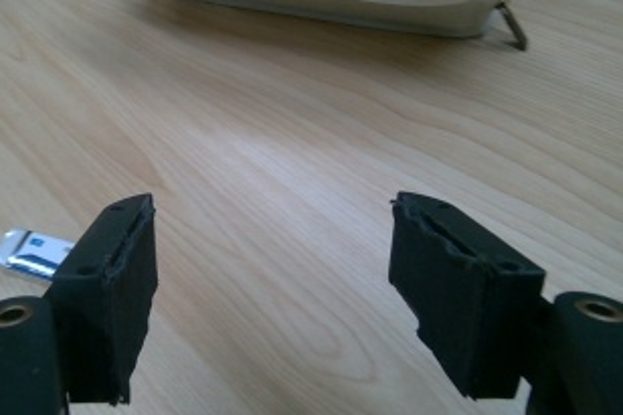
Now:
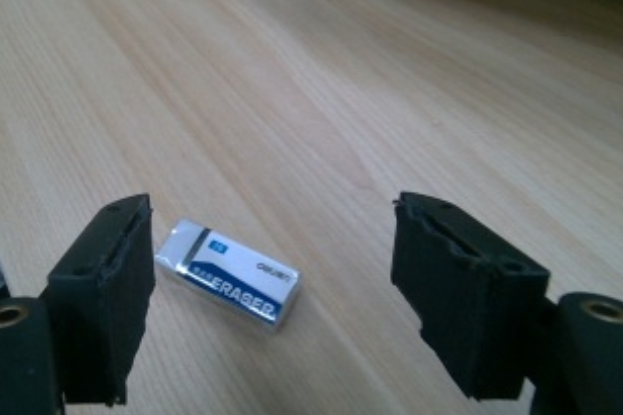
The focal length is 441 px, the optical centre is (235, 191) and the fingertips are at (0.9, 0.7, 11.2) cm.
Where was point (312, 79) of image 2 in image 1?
[122, 112]
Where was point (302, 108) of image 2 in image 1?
[112, 133]
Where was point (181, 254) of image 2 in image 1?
[9, 250]
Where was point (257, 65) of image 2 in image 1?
[80, 107]
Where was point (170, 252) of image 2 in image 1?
[2, 251]
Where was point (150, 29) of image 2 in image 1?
out of view
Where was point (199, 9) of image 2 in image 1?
[36, 69]
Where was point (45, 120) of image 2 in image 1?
out of view
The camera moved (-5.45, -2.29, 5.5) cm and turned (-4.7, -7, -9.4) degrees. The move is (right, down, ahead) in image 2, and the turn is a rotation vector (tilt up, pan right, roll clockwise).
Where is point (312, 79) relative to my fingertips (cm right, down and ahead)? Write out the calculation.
Same point in image 1: (122, 112)
Lens distortion: small
With the camera's turn undone = (122, 112) rotated by (4.7, 7, 9.4) degrees = (193, 63)
Shift in x = 193 - 312 = -119 px
Pixels from centre = 193 - 235 = -42 px
Depth = (focal length * move right - pixels from centre * move ahead) / shift = (441 * (-5.45) - (-42) * 5.5) / (-119) = (-2403.45 - (-231)) / (-119) = -2172.45 / (-119) = 18.3 cm
Right of the camera = (x - centre x) * depth / focal length = (312 - 235) * 18.3 / 441 = 3.2 cm
Down from the camera = (y - centre y) * depth / focal length = (79 - 191) * 18.3 / 441 = -4.6 cm
Offset = (right, down, depth) - fingertips = (3.2, -4.6, 18.3) - (0.9, 0.7, 11.2) = (2.3, -5.3, 7.1) cm
Between the fingers? no
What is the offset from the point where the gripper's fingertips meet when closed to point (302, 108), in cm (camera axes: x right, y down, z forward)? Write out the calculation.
Same point in image 1: (112, 133)
Lens distortion: small
With the camera's turn undone = (112, 133) rotated by (4.7, 7, 9.4) degrees = (181, 83)
Shift in x = 181 - 302 = -121 px
Pixels from centre = 181 - 235 = -54 px
Depth = (focal length * move right - pixels from centre * move ahead) / shift = (441 * (-5.45) - (-54) * 5.5) / (-121) = (-2403.45 - (-297)) / (-121) = -2106.45 / (-121) = 17.4 cm
Right of the camera = (x - centre x) * depth / focal length = (302 - 235) * 17.4 / 441 = 2.6 cm
Down from the camera = (y - centre y) * depth / focal length = (108 - 191) * 17.4 / 441 = -3.3 cm
Offset = (right, down, depth) - fingertips = (2.6, -3.3, 17.4) - (0.9, 0.7, 11.2) = (1.7, -4.0, 6.2) cm
Between the fingers? no
